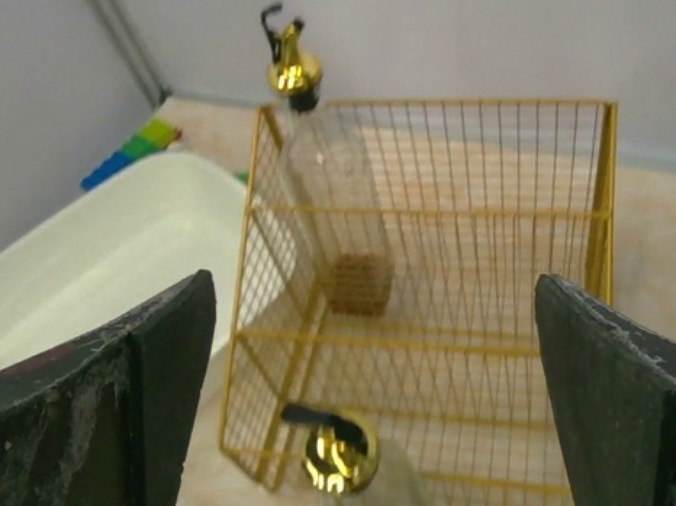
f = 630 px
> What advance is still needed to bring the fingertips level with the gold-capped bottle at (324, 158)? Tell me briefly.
220 mm from the fingertips.
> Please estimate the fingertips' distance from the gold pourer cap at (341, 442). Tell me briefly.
Roughly 144 mm.
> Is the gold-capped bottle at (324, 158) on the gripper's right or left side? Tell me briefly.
Should be left.
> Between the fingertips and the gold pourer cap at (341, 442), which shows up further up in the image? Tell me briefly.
The fingertips are further up in the image.
